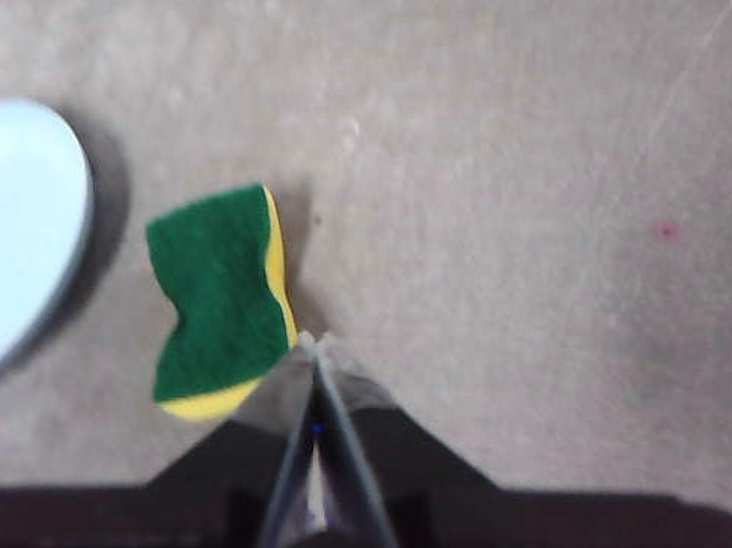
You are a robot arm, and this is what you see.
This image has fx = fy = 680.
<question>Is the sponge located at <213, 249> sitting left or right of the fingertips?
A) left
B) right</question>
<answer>A)</answer>
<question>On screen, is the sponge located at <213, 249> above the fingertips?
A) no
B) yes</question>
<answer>B)</answer>
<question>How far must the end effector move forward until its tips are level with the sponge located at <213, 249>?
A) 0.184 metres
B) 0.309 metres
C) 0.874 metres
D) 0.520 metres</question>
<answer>A)</answer>
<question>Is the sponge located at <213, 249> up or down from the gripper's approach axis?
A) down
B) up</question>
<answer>A)</answer>
